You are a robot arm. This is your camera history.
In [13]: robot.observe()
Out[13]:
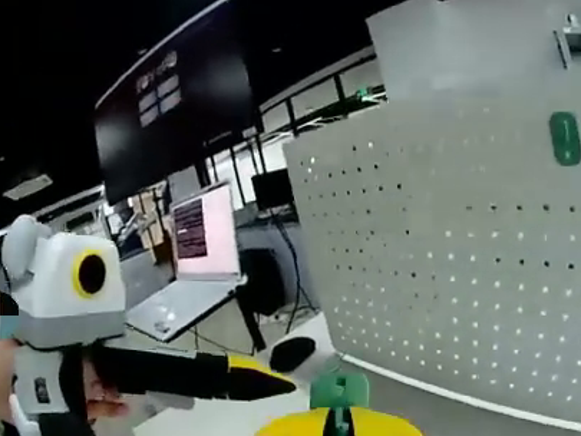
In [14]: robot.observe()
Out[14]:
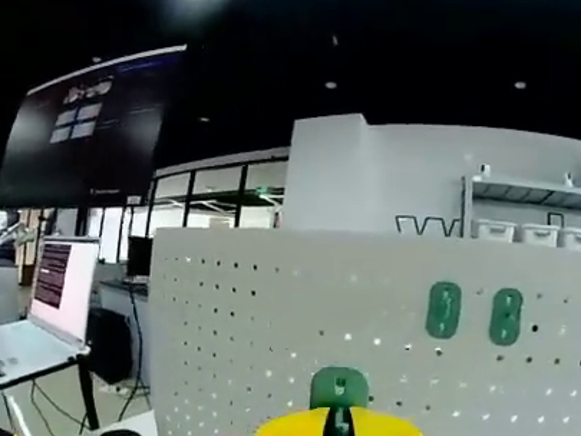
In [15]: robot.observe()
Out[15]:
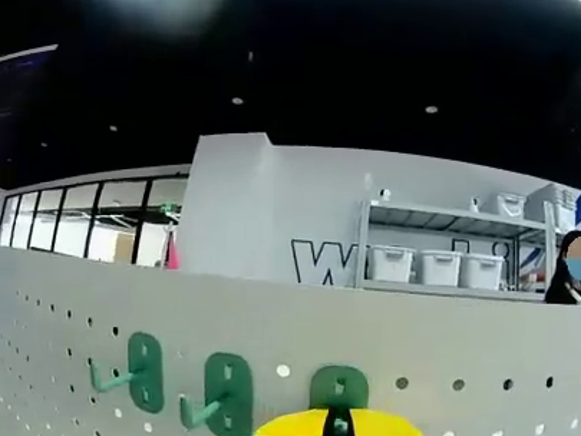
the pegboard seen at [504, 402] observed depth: 0.091 m
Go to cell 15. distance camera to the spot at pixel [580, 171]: 2.120 m
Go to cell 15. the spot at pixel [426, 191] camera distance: 2.620 m
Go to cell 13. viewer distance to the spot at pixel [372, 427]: 0.076 m
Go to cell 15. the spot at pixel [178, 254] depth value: 2.696 m
